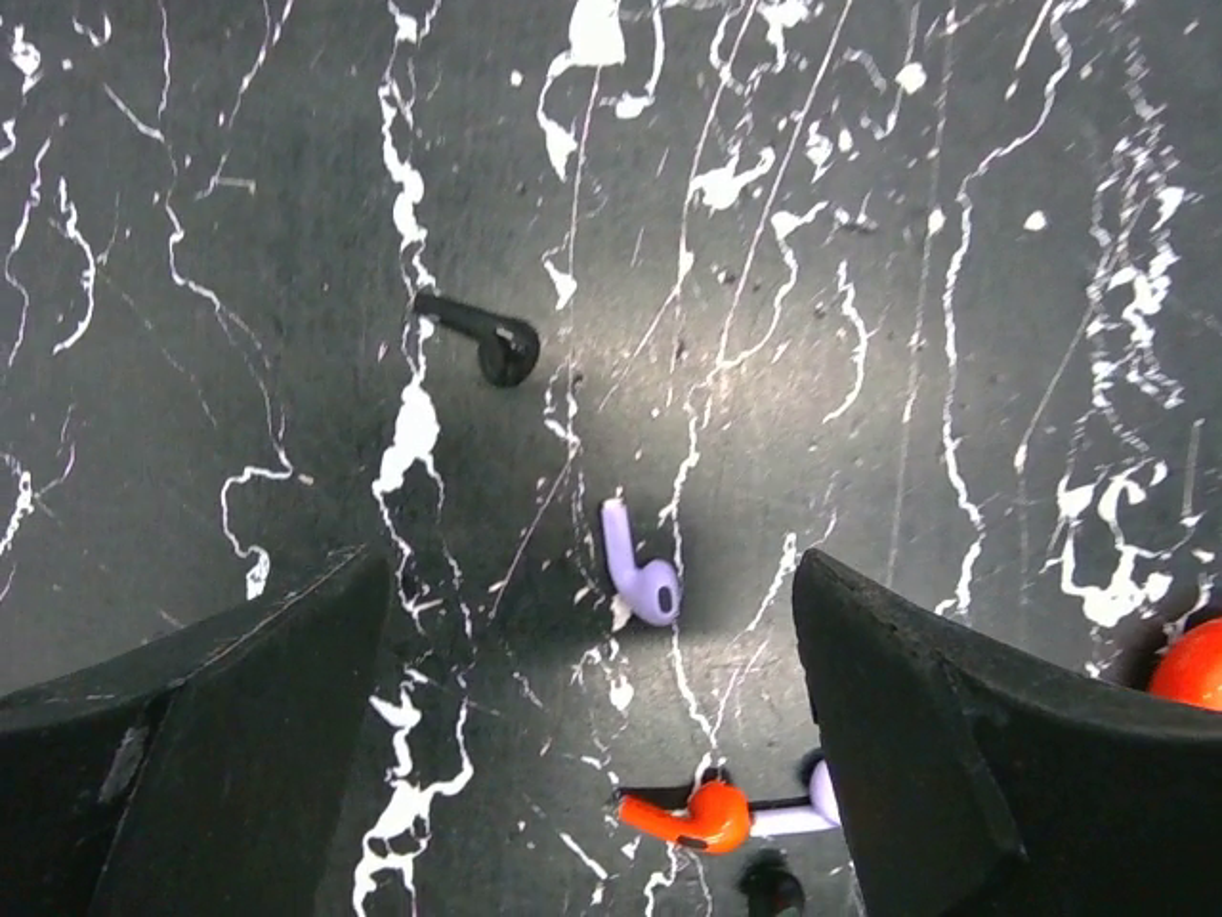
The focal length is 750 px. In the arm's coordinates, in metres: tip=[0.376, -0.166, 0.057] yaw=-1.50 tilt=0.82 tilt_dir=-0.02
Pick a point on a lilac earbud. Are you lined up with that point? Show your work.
Lilac earbud: pixel (652, 591)
Where the gripper would land if lowered vertically: (577, 530)
Gap right in the picture: about 0.017 m
Gap up in the picture: about -0.012 m
Picture right, in the arm's axes = (cos(yaw), sin(yaw)) = (cos(-1.50), sin(-1.50)) = (0.071, -0.997)
Picture up, in the arm's axes = (-sin(yaw), cos(yaw)) = (0.997, 0.071)
Move = gap right * picture right + gap up * picture up = 0.017 * (0.071, -0.997) + (-0.012) * (0.997, 0.071) = (-0.011, -0.018) m
Target = tip + move = (0.376, -0.166) + (-0.011, -0.018) = (0.365, -0.184) m
Length of the move = sqrt((-0.011)^2 + (-0.018)^2) = 0.021 m
Lined up (within 0.02 m)? 0.021 >= 0.02, so no
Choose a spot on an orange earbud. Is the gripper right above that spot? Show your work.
Orange earbud: pixel (715, 826)
Where the gripper would land if lowered vertically: (577, 530)
Gap right in the picture: about 0.034 m
Gap up in the picture: about -0.073 m
Picture right, in the arm's axes = (cos(yaw), sin(yaw)) = (cos(-1.50), sin(-1.50)) = (0.071, -0.997)
Picture up, in the arm's axes = (-sin(yaw), cos(yaw)) = (0.997, 0.071)
Move = gap right * picture right + gap up * picture up = 0.034 * (0.071, -0.997) + (-0.073) * (0.997, 0.071) = (-0.070, -0.039) m
Target = tip + move = (0.376, -0.166) + (-0.070, -0.039) = (0.306, -0.205) m
Length of the move = sqrt((-0.070)^2 + (-0.039)^2) = 0.080 m
Lined up (within 0.02 m)? 0.080 >= 0.02, so no
